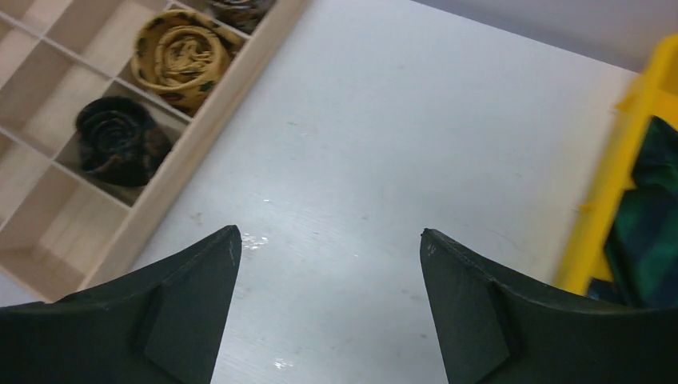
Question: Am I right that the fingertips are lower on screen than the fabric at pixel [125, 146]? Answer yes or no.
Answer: Yes.

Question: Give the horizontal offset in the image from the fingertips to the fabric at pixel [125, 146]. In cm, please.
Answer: To line the gripper up with the fabric at pixel [125, 146], it needs to move 20.1 cm to the left.

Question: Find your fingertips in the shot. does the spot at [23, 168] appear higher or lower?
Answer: In the shot, the spot at [23, 168] appears higher than the fingertips.

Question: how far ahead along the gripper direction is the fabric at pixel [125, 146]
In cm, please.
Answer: The along-axis distance from the fingertips to the fabric at pixel [125, 146] works out to 16.8 cm.

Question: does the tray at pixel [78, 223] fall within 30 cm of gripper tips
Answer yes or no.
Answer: no

